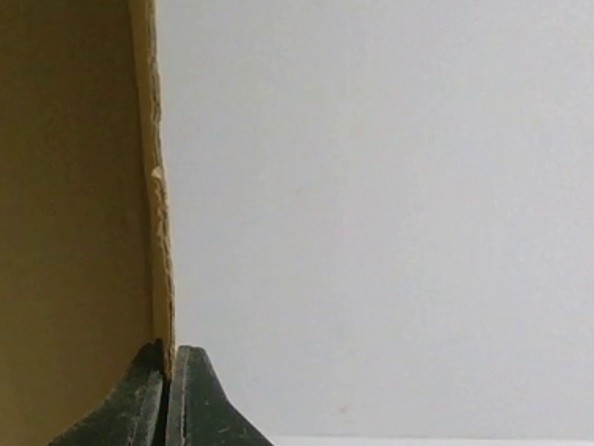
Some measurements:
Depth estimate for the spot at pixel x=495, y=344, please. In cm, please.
62.7 cm
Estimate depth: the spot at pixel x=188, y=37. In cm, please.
49.0 cm
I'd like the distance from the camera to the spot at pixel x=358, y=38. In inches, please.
19.4 in
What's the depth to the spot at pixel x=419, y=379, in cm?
64.8 cm
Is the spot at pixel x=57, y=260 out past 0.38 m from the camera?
no
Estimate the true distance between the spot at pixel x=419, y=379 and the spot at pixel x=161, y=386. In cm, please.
56.9 cm
